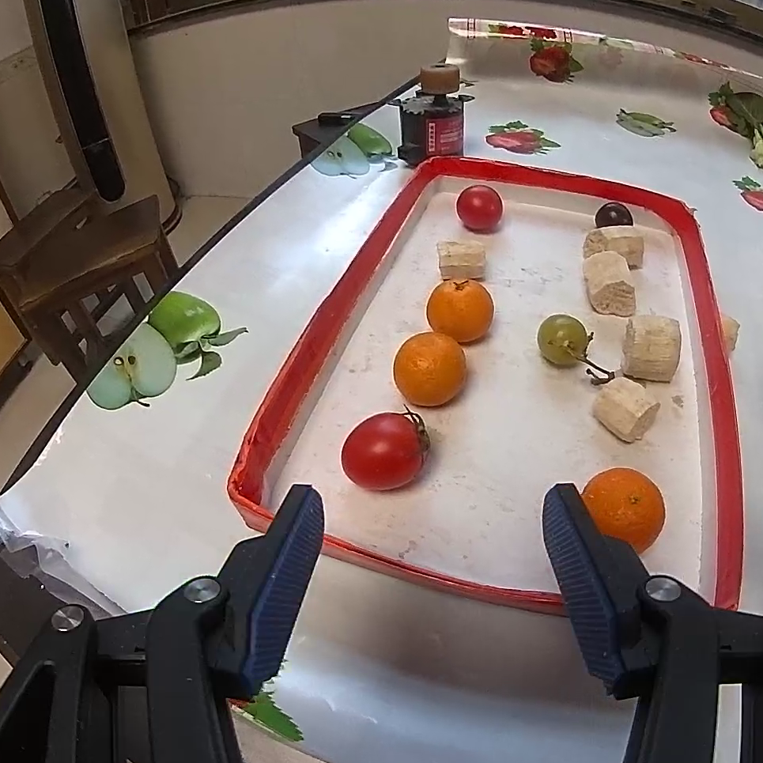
Q1. Would light from a torch held at the orange near (625, 505) have to travel left or right across the picture to reach the tomato near (383, 451)?
A1. left

Q2. Which way would a fan aimed from the orange near (625, 505) at the tomato near (383, 451) push the air, right or left as seen by the camera?
A2. left

